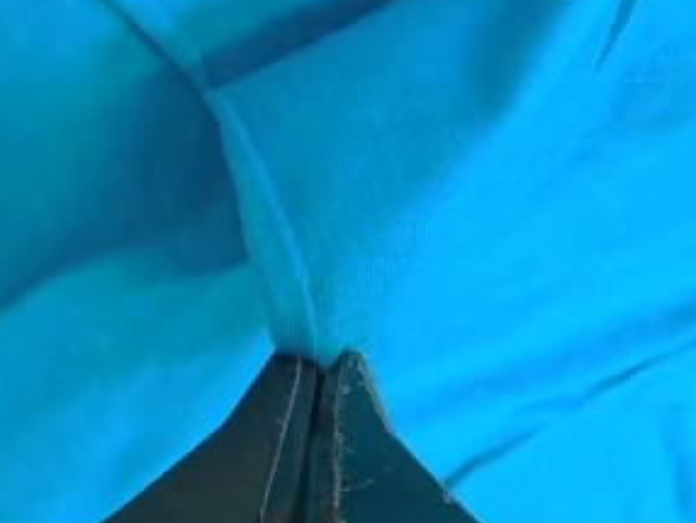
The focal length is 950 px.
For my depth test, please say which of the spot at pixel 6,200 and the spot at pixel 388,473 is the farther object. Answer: The spot at pixel 6,200 lies farther out.
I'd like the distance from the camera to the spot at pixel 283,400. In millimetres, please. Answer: I'd estimate 116 mm.
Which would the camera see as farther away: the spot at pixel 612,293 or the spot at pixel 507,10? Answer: The spot at pixel 612,293 is further.
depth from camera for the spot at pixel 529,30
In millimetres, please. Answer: Somewhere near 164 mm.
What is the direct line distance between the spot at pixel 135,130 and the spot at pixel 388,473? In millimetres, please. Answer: The distance is about 83 mm.
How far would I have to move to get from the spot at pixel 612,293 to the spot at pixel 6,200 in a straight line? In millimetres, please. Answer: Best guess: 156 mm.
